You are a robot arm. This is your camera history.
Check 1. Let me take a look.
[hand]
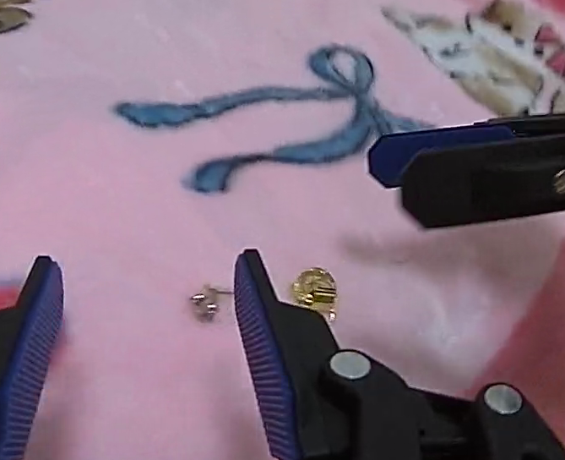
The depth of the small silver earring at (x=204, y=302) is eighteen centimetres.
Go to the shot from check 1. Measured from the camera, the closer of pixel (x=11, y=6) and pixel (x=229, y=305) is pixel (x=229, y=305).
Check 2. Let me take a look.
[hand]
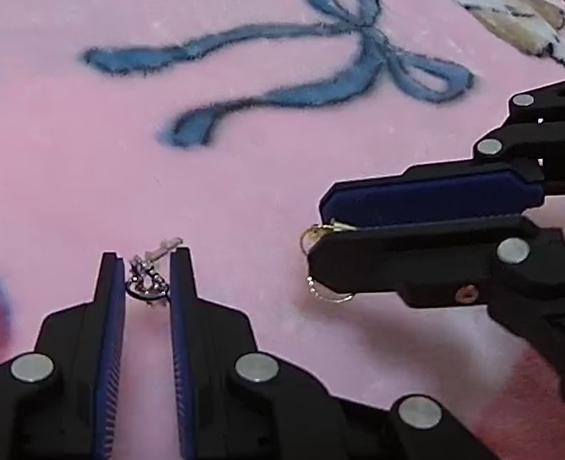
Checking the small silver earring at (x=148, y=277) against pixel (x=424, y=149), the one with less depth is the small silver earring at (x=148, y=277).
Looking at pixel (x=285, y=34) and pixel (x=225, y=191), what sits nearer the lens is pixel (x=225, y=191).
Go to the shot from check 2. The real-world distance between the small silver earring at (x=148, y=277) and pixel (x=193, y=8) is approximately nineteen centimetres.
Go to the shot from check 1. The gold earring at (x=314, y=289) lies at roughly twenty centimetres from the camera.
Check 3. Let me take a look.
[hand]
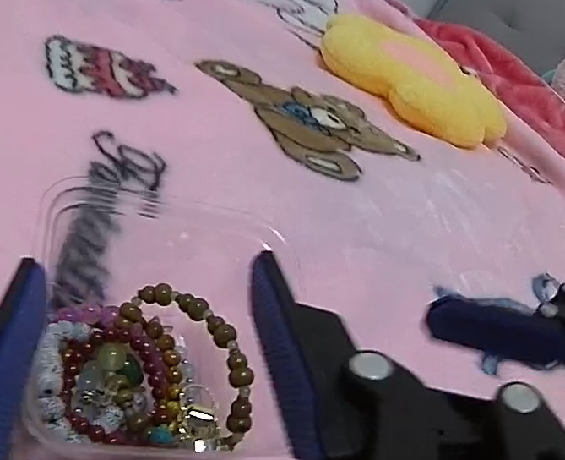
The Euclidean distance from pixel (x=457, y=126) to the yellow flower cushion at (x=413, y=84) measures eight centimetres.
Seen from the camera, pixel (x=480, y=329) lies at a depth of seventeen centimetres.
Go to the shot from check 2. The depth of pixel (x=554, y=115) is fourteen centimetres.
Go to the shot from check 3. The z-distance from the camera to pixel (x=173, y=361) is twenty-one centimetres.
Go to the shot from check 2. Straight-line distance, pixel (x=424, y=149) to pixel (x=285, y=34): ten centimetres.
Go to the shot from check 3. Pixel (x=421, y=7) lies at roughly one hundred fifty-three centimetres from the camera.
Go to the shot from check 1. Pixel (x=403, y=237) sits twenty-four centimetres from the camera.
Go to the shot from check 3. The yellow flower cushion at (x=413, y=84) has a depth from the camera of sixty-five centimetres.
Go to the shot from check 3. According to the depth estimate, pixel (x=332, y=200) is thirty-nine centimetres from the camera.
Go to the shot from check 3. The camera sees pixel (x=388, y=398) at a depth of eight centimetres.
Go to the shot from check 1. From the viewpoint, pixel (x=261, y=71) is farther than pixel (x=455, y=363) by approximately twelve centimetres.
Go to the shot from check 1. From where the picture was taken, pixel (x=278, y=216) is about twenty-three centimetres away.
